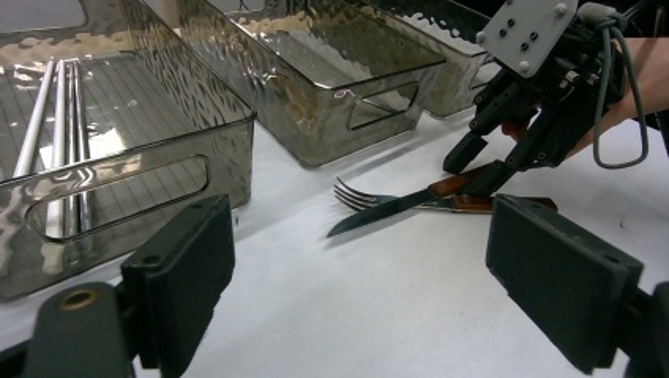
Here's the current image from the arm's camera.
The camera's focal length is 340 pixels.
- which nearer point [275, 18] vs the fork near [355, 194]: the fork near [355, 194]
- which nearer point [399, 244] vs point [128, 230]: point [128, 230]
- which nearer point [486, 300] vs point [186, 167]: point [486, 300]
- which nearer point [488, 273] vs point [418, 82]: point [488, 273]
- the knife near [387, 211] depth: 26 cm
